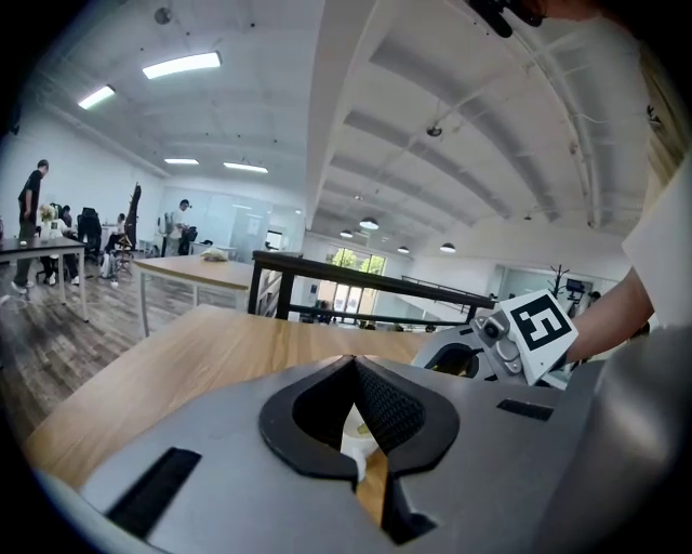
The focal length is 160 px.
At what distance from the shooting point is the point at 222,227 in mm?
4105

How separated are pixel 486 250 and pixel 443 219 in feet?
6.25

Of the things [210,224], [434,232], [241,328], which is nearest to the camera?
[241,328]

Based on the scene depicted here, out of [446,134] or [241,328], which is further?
[446,134]

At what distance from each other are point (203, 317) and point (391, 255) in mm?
6707

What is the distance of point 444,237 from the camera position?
232.51 inches

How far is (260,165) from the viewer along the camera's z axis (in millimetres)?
4138

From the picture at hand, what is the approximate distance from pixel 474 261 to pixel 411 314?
343.9 cm

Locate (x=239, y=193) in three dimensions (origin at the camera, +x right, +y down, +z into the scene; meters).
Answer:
(-3.391, -2.553, 4.196)

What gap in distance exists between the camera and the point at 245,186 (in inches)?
166.17

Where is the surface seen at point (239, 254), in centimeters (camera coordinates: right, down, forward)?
(-332.1, -62.5, 440.2)

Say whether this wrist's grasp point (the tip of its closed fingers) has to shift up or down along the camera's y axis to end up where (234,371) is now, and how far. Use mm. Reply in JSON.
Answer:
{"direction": "down", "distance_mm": 165}

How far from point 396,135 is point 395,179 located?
165.3 cm

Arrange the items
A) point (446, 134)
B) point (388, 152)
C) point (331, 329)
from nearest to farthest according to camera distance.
1. point (331, 329)
2. point (446, 134)
3. point (388, 152)

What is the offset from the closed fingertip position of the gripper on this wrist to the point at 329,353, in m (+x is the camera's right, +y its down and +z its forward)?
(-0.072, 0.199, 0.386)

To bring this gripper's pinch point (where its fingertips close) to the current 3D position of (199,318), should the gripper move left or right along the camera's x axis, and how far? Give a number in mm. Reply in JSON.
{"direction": "left", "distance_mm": 515}

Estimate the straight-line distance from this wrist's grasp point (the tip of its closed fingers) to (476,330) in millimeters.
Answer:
149

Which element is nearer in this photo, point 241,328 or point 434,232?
point 241,328

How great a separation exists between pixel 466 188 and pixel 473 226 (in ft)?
7.31

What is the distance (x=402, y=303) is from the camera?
7.08m

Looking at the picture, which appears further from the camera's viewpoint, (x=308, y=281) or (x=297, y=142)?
(x=308, y=281)

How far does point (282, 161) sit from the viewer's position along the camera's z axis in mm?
4118

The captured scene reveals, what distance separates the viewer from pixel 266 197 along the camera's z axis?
179.03 inches

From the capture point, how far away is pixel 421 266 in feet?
22.02

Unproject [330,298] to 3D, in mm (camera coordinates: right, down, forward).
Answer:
(-863, 1052, 7465)

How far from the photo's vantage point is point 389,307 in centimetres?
694.9

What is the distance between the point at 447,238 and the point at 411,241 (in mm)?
1456
